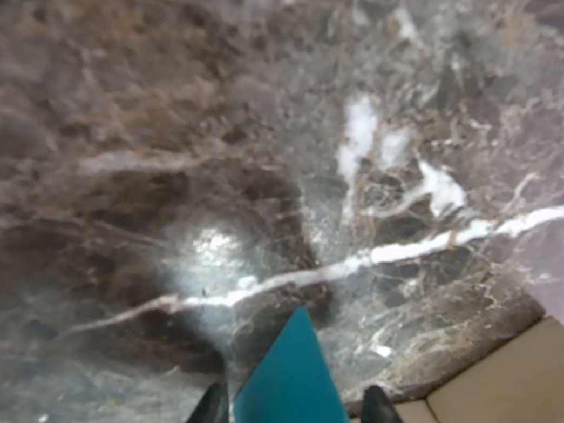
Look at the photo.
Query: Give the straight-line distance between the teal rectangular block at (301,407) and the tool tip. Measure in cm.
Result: Something like 1.3 cm.
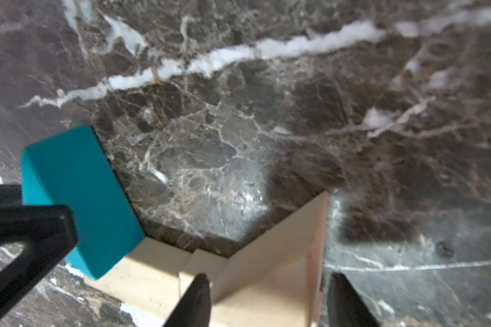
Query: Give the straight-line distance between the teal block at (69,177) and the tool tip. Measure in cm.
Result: Something like 9.1 cm.
